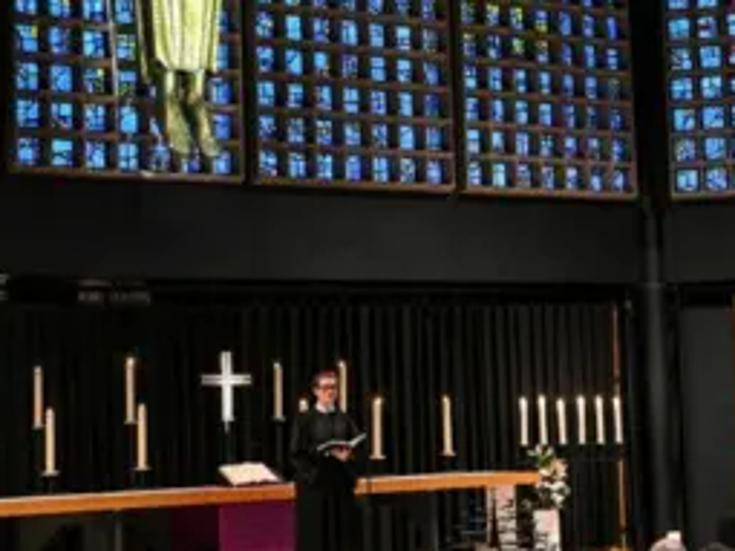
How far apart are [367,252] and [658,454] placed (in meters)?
3.53

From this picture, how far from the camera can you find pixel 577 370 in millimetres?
17407

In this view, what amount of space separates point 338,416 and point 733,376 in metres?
5.69

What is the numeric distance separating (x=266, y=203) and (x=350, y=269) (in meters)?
0.95

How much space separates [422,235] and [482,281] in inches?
28.7

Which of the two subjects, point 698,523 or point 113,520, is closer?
point 113,520

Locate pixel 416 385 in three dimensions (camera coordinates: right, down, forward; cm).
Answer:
(44, 97, 1671)

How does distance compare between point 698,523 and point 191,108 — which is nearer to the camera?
point 191,108

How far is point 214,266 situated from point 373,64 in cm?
240

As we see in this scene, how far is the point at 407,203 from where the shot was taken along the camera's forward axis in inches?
641

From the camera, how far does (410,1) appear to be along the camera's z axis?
16481 mm

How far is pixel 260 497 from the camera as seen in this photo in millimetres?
13063

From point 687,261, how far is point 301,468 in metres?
5.64

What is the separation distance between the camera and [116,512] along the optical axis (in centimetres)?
1277

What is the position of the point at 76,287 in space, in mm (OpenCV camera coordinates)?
(-2318, 88, 15095)

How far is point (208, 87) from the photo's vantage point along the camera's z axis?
15.2 m

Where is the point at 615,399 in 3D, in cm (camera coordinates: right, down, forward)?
(226, 113, 1701)

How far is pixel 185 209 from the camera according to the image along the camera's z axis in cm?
1515

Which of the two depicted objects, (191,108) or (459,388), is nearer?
(191,108)

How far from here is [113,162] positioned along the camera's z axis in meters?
14.8

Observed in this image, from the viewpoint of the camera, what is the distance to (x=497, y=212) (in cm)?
1672
